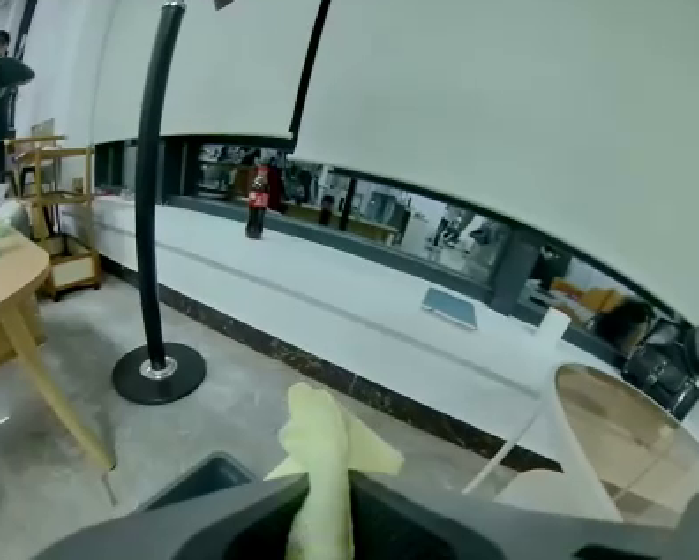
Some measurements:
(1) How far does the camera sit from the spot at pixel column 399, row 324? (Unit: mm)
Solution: 700 millimetres.
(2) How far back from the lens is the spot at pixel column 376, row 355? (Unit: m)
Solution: 0.751 metres.
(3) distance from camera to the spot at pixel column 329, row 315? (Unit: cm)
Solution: 78.0 centimetres.
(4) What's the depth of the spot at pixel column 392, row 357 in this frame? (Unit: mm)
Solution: 736 millimetres.
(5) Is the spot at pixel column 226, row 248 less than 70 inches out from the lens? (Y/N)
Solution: Y.
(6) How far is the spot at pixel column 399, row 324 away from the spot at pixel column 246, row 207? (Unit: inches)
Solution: 36.3 inches.
